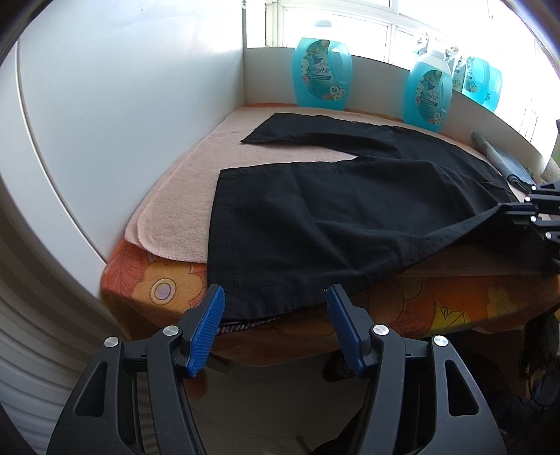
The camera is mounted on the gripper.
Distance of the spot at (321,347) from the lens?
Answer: approximately 14.3 centimeters
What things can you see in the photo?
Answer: Dark pants, a peach cloth, orange floral fabric, teal bottles, gripper fingers
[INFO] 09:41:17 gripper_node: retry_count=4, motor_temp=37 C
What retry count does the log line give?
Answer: The log line gives a retry count of 4.
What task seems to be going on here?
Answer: A pair of dark pants seems to be being spread out or folded.
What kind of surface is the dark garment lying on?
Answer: It is lying on a surface covered with a peach cloth and an orange floral fabric.
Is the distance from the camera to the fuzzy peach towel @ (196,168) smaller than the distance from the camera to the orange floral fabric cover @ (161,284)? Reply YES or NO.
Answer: NO
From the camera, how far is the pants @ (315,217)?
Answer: approximately 20.3 centimeters
